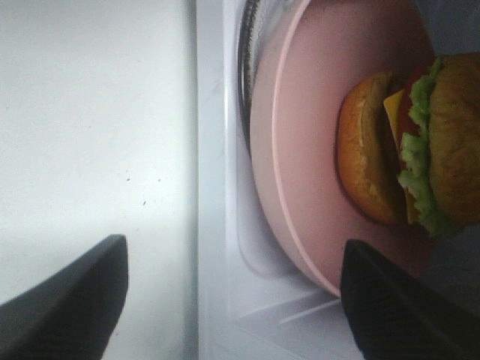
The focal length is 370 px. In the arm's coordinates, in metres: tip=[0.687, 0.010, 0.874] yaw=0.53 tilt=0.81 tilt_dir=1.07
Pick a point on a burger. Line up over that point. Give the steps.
Burger: pixel (409, 151)
Spot straight below the gripper: (104, 228)
Error right in the image ~ 0.111 m
Error up in the image ~ 0.041 m
Image right, in the arm's axes = (cos(yaw), sin(yaw)) = (cos(0.53), sin(0.53)) = (0.863, 0.506)
Image up, in the arm's axes = (-sin(yaw), cos(yaw)) = (-0.506, 0.863)
Move = error right * image right + error up * image up = 0.111 * (0.863, 0.506) + 0.041 * (-0.506, 0.863) = (0.075, 0.092) m
Target = tip + move = (0.687, 0.010) + (0.075, 0.092) = (0.762, 0.102) m
Distance to move = sqrt(0.075**2 + 0.092**2) = 0.119 m
Already lined up (within 0.02 m)? 0.119 >= 0.02, so no
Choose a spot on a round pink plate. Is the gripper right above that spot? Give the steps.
Round pink plate: pixel (301, 135)
Spot straight below the gripper: (104, 228)
Error right in the image ~ 0.093 m
Error up in the image ~ 0.051 m
Image right, in the arm's axes = (cos(yaw), sin(yaw)) = (cos(0.53), sin(0.53)) = (0.863, 0.506)
Image up, in the arm's axes = (-sin(yaw), cos(yaw)) = (-0.506, 0.863)
Move = error right * image right + error up * image up = 0.093 * (0.863, 0.506) + 0.051 * (-0.506, 0.863) = (0.054, 0.091) m
Target = tip + move = (0.687, 0.010) + (0.054, 0.091) = (0.741, 0.101) m
Distance to move = sqrt(0.054**2 + 0.091**2) = 0.106 m
Lined up (within 0.02 m)? 0.106 >= 0.02, so no
